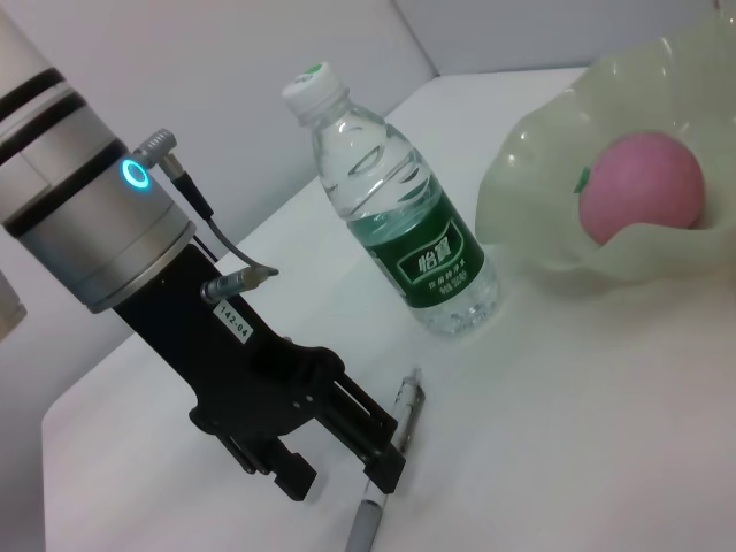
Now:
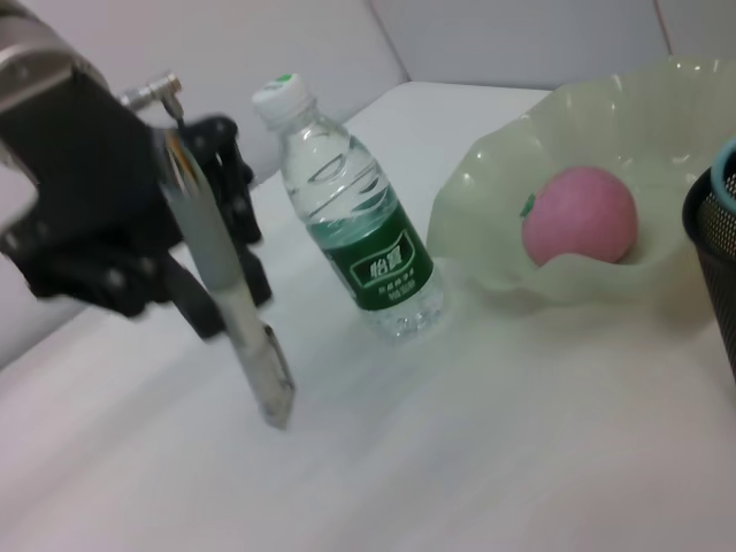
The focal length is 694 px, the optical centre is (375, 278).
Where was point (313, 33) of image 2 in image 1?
[337, 36]
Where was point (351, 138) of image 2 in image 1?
[388, 127]
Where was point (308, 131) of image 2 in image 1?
[343, 123]
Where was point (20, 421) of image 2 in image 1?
[77, 451]
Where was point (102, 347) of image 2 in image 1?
[153, 370]
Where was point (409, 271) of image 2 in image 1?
[460, 263]
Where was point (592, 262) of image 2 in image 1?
[664, 230]
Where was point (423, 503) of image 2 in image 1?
[499, 506]
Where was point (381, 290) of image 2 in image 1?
[431, 285]
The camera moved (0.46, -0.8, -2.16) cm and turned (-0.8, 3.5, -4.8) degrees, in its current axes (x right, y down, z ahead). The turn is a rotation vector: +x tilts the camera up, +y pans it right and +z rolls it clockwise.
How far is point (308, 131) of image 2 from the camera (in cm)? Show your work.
Match in image 1: (343, 123)
Lens distortion: small
Corrected for the turn = (343, 123) rotated by (0.8, -3.5, 4.8) degrees = (314, 108)
Disparity in y = 108 − 131 = -23 px
Pixels from centre = 108 − 278 = -170 px
Depth = (focal length × move down − pixels from centre × move ahead) / disparity = (694 × (-0.8) − (-170) × (-2.16)) / (-23) = (-555.2 − 367.2) / (-23) = -922.4 / (-23) = 40.1 cm
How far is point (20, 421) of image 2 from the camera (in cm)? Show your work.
Match in image 1: (77, 451)
Lens distortion: small
Corrected for the turn = (77, 451) rotated by (0.8, -3.5, 4.8) degrees = (13, 418)
Disparity in x = 13 − 20 = -7 px, too small to triangulate
Depth by eye ≈ 63.8 cm
